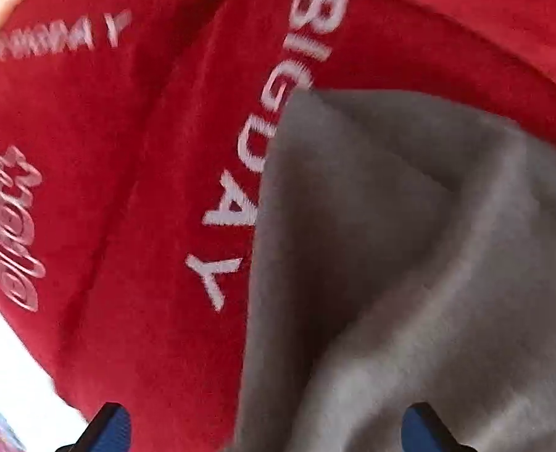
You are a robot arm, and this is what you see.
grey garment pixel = 490,286
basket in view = false
